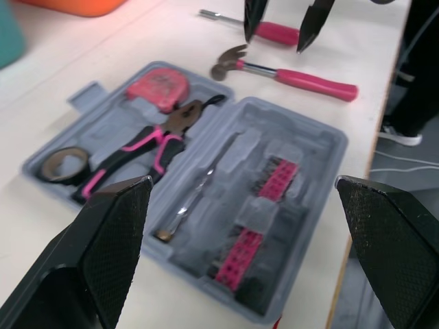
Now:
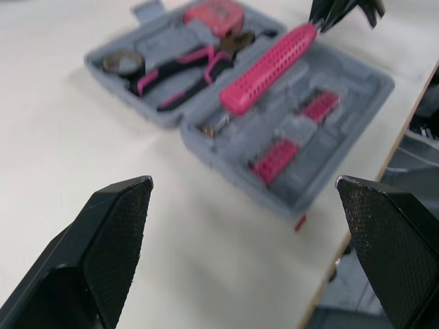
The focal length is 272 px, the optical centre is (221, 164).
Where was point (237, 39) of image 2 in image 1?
[184, 114]
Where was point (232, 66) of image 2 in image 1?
[183, 149]
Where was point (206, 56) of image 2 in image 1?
[154, 140]
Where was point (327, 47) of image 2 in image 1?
[276, 108]
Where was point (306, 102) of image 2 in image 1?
[263, 177]
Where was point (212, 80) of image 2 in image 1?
[163, 170]
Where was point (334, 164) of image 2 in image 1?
[301, 249]
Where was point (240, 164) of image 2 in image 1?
[204, 268]
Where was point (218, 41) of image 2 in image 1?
[165, 119]
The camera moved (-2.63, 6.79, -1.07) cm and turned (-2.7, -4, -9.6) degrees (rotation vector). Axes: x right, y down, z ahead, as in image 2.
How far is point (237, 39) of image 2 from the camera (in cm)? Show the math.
Match in image 1: (184, 114)
Lens distortion: small
With the camera's turn undone = (184, 114) rotated by (2.7, 4, 9.6) degrees = (213, 97)
Disparity in y = 97 − 39 = 58 px
Pixels from centre = 97 − 164 = -67 px
Depth = (focal length × move down − pixels from centre × move ahead) ÷ disparity = (272 × 6.79 − (-67) × (-1.07)) ÷ 58 = (1846.88 − 71.69) ÷ 58 = 1775.19 ÷ 58 = 30.6 cm
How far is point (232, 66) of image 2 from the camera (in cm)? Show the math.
Match in image 1: (183, 149)
Lens distortion: small
With the camera's turn undone = (183, 149) rotated by (2.7, 4, 9.6) degrees = (206, 132)
Disparity in y = 132 − 66 = 66 px
Pixels from centre = 132 − 164 = -32 px
Depth = (focal length × move down − pixels from centre × move ahead) ÷ disparity = (272 × 6.79 − (-32) × (-1.07)) ÷ 66 = (1846.88 − 34.24) ÷ 66 = 1812.64 ÷ 66 = 27.5 cm
